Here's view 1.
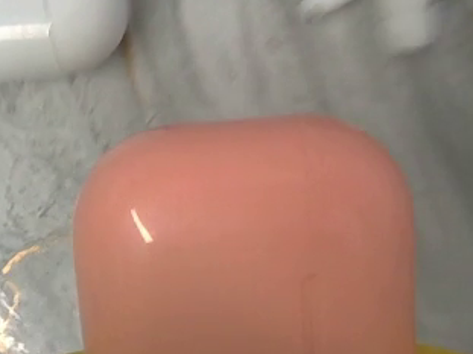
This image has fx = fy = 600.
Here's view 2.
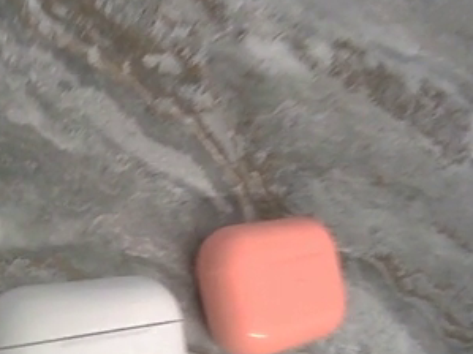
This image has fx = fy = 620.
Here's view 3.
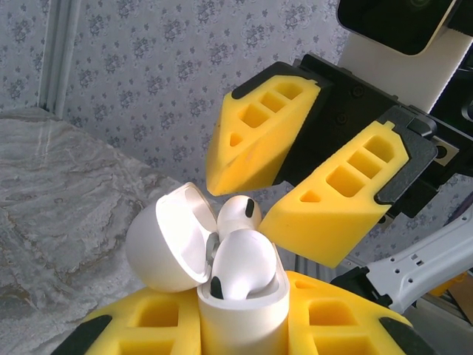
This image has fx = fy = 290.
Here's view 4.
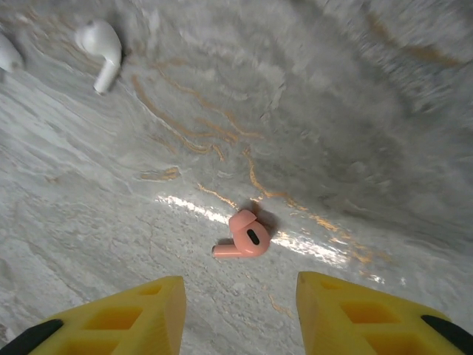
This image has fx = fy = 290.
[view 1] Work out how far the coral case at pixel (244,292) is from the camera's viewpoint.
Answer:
~73 millimeters
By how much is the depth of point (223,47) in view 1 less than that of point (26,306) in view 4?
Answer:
83 millimeters
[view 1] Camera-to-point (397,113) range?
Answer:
~143 millimeters
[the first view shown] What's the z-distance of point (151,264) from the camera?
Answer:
~73 millimeters
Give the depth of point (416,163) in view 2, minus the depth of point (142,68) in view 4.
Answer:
185 millimeters
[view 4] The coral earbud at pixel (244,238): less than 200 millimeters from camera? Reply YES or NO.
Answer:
YES
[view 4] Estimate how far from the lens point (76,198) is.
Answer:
~175 millimeters
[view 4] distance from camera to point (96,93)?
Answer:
~150 millimeters
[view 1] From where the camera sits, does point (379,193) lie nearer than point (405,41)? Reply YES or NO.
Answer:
YES
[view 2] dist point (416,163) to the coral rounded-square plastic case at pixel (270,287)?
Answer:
~151 millimeters
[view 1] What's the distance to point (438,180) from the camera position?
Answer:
~145 millimeters
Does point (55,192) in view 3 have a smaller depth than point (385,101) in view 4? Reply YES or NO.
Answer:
NO
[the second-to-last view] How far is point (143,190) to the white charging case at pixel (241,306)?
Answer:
~588 millimeters
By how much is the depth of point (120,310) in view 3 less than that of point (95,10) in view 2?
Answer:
143 millimeters
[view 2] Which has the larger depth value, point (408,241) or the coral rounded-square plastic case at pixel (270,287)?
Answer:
point (408,241)
